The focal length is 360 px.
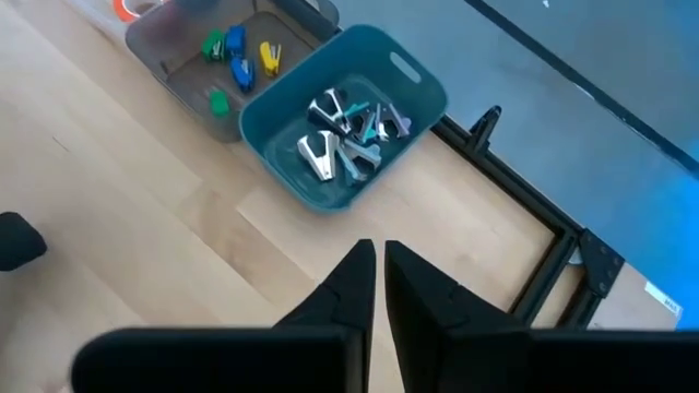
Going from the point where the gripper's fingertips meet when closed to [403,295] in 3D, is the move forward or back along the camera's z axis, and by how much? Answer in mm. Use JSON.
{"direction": "back", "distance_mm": 25}

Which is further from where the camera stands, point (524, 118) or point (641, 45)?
point (641, 45)

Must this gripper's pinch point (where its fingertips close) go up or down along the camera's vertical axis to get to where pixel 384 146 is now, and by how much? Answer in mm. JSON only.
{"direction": "up", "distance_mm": 77}

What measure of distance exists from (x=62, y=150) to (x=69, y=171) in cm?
2.7

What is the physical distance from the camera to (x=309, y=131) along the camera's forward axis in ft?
1.415

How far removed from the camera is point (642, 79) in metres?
1.699

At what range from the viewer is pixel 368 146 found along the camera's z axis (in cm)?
42.8

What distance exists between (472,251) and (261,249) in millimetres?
246

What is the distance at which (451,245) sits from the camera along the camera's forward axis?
42.3 centimetres

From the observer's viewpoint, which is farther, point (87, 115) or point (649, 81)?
point (649, 81)

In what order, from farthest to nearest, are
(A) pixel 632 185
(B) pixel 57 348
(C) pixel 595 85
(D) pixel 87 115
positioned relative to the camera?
(C) pixel 595 85
(A) pixel 632 185
(D) pixel 87 115
(B) pixel 57 348

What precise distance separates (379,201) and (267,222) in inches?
5.24

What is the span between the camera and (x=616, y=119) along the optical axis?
160.6cm

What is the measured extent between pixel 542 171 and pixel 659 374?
5.355 ft

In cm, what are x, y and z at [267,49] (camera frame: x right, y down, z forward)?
(-9.9, -18.0, 43.8)

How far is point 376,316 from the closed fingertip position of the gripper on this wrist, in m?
0.301

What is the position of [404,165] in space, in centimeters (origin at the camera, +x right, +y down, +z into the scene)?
(7.1, -3.7, 44.4)

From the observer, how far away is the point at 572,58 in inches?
65.80

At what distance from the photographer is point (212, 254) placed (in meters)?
0.380

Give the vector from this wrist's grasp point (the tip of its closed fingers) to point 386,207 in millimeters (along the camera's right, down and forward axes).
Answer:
(35, -3, 315)

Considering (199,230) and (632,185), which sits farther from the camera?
(632,185)

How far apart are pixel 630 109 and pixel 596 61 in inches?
10.88

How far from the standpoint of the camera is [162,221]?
15.05 inches

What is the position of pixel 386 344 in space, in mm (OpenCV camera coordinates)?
(41, 160, 380)

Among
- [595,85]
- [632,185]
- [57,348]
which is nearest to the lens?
[57,348]

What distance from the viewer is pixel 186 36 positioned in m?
0.414

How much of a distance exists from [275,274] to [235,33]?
0.968 feet
